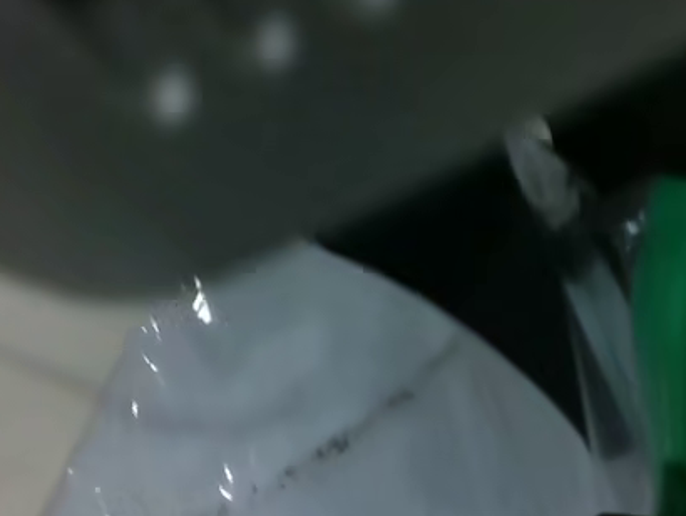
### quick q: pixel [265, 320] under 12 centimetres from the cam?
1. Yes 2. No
2

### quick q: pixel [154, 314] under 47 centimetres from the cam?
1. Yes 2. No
1

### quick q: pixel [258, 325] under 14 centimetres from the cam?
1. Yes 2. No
2

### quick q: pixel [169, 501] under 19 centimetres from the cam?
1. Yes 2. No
2

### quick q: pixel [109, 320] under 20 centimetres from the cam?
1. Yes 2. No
2

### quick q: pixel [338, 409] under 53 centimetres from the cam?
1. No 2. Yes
2

